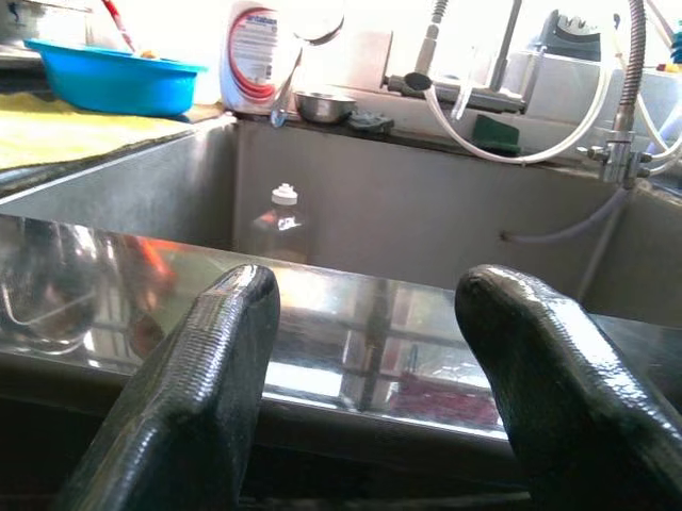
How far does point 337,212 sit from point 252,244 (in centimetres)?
14.7

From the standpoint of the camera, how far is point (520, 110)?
55.4 centimetres

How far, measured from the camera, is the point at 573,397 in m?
0.06

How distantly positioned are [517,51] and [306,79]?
27.7 cm

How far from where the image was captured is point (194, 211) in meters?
0.47

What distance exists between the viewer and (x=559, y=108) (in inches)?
22.65

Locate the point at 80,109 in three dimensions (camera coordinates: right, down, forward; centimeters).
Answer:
(-25.5, -14.4, 41.6)

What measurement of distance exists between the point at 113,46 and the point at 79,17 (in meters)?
0.05

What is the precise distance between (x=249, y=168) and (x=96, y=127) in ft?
0.81

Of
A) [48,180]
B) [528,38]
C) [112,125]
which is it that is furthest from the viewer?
[528,38]

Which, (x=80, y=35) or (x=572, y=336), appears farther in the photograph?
(x=80, y=35)

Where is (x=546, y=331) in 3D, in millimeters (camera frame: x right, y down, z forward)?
(33, 12, 68)

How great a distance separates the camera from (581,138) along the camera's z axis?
57.9 centimetres

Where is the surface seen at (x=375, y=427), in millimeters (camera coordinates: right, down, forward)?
(8, 42, 104)

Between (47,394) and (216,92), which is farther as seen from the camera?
(216,92)

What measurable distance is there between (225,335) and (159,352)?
10mm

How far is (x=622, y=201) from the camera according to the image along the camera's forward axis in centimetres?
55.1

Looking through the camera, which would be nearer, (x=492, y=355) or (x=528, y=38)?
(x=492, y=355)

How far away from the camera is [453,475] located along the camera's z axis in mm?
106

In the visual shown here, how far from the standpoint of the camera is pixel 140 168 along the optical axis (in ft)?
1.14

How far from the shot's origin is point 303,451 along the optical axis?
0.355 feet

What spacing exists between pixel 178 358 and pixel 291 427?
5.3cm

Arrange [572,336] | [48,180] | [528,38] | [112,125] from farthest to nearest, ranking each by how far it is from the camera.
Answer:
[528,38] → [112,125] → [48,180] → [572,336]
